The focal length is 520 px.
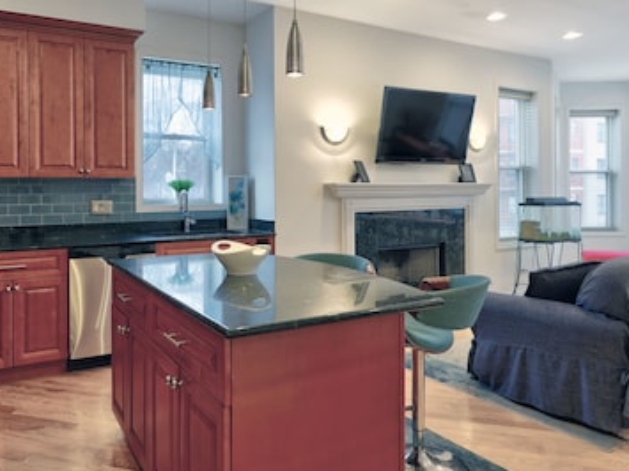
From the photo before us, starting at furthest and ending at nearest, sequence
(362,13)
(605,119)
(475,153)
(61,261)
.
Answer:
(605,119) > (475,153) > (362,13) > (61,261)

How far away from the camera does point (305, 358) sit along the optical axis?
1577 mm

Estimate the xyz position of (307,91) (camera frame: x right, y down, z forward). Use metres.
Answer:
(-0.07, -1.31, 4.55)

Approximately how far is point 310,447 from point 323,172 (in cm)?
335

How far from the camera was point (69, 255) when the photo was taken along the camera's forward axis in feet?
11.3

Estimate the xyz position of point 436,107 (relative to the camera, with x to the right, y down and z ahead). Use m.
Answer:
(1.23, -1.33, 5.30)

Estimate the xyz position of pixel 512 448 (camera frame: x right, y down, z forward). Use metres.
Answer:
(0.96, 1.04, 2.74)

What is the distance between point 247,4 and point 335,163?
5.34 ft

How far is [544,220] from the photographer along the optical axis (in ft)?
21.7

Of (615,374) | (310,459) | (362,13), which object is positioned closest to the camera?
(310,459)

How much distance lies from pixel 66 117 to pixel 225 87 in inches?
62.9

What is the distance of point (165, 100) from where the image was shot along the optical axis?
4.50m

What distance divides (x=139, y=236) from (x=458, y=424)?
252 centimetres

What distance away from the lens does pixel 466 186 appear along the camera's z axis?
5611 millimetres

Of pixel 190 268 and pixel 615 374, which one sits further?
pixel 615 374

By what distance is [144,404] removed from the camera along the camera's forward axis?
2.20 metres

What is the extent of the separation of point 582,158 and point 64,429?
7884 mm

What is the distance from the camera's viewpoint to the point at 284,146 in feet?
14.6

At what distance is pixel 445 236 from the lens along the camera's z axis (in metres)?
5.60

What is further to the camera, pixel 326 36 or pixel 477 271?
pixel 477 271

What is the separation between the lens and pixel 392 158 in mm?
5133

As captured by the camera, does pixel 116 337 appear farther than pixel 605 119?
No

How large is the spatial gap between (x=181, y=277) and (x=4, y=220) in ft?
8.02
